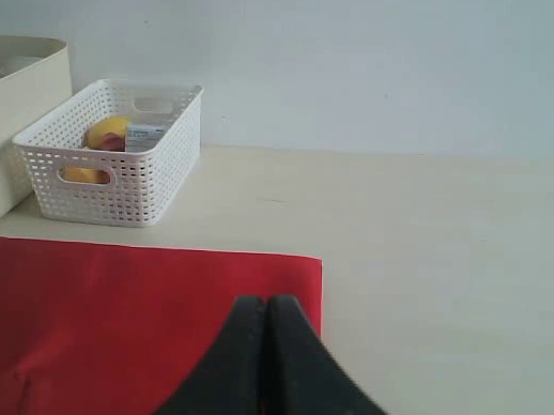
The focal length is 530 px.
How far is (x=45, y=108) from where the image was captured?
1.920 feet

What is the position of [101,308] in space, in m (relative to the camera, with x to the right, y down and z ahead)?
(-0.141, 0.081, 0.424)

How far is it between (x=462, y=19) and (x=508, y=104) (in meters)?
0.125

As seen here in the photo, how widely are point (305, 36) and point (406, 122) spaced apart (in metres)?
0.172

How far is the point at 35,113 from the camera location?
0.567 m

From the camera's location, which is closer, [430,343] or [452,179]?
[430,343]

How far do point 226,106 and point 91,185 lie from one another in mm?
238

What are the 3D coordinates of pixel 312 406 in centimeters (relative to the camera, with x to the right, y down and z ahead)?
(0.5, 2.8, 7.5)

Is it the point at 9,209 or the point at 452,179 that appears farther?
the point at 452,179

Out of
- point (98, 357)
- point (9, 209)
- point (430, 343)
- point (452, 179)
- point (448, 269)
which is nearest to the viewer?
point (98, 357)

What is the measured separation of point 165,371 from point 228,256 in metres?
0.128

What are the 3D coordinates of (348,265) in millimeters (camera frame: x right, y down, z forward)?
(66, 54, 497)

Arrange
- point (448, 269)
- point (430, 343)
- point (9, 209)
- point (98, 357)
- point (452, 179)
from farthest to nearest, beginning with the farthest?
point (452, 179), point (9, 209), point (448, 269), point (430, 343), point (98, 357)

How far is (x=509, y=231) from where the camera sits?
0.551 metres

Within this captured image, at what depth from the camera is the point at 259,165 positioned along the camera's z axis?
0.675m

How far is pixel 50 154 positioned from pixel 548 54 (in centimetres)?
56.1

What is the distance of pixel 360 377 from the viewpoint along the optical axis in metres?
0.387

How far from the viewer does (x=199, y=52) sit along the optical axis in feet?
2.158

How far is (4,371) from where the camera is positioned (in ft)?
1.220

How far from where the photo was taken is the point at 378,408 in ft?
0.250

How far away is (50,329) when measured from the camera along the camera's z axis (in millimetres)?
405

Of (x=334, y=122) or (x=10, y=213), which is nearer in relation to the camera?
(x=10, y=213)

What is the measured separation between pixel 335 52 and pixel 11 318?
0.454 m
